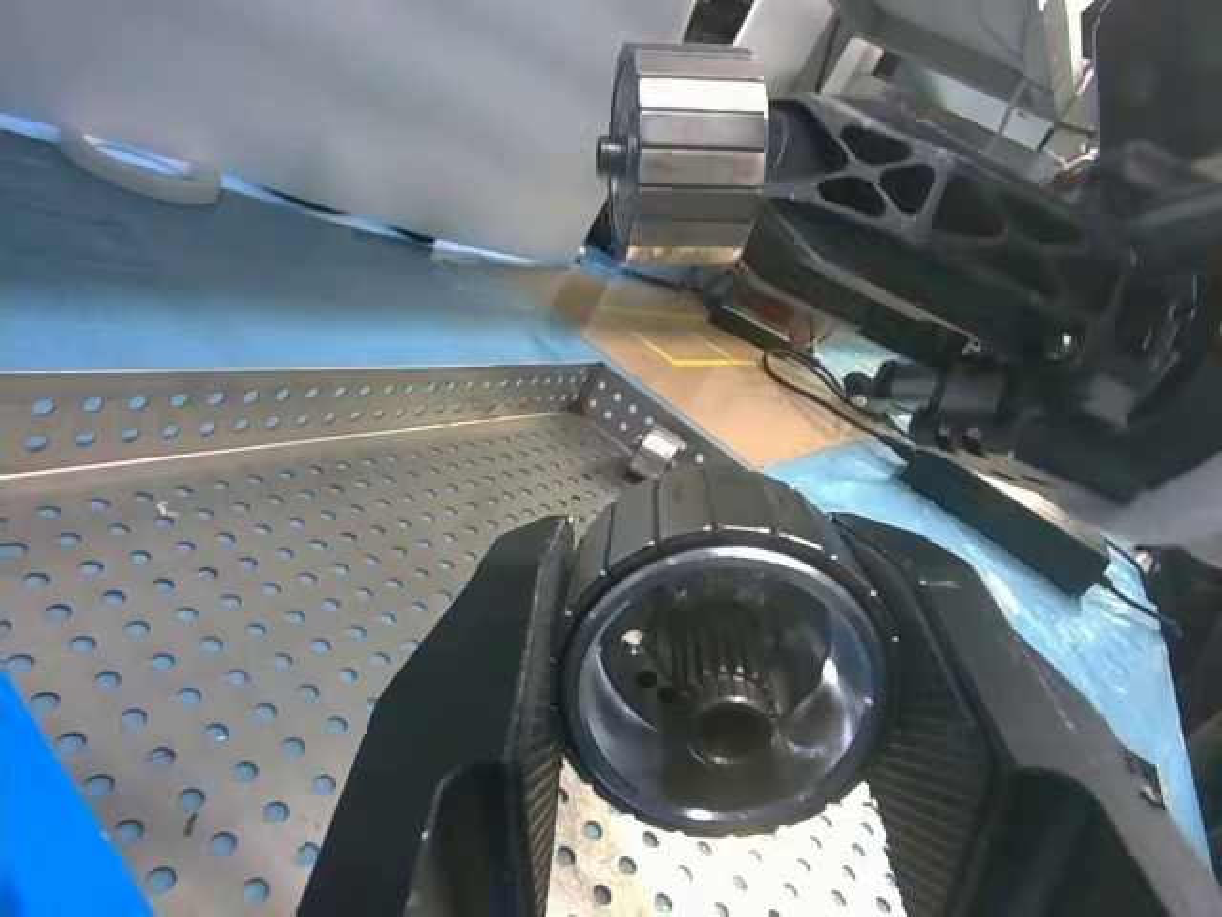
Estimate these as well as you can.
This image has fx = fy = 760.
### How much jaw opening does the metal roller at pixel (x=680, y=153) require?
2.6 cm.

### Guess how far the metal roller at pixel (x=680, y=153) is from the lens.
10.9 cm.

